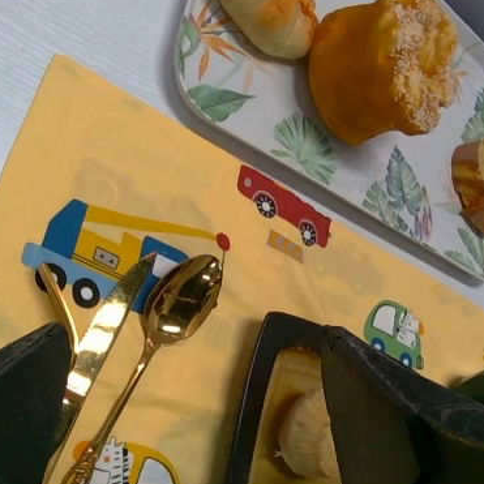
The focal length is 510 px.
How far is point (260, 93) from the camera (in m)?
0.415
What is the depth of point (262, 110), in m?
0.415
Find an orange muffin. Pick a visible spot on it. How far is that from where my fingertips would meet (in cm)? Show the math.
Where the fingertips would meet: pixel (193, 336), depth ≈ 14.9 cm
Orange muffin: pixel (380, 58), depth ≈ 37.1 cm
Forward = object depth - fingertip depth = 37.1 - 14.9 = 22.2 cm
Right of the fingertips ≈ 12.8 cm
Down from the fingertips ≈ -17.8 cm
Total distance = √(forward² + right² + down²) = √(22.2² + 12.8² + (-17.8)²) = 31.2 cm
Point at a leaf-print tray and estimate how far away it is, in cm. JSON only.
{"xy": [252, 94], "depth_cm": 41.0}
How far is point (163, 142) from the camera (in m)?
0.360
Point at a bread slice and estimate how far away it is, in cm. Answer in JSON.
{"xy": [480, 166], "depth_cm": 54.9}
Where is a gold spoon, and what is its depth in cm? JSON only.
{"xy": [183, 299], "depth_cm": 32.3}
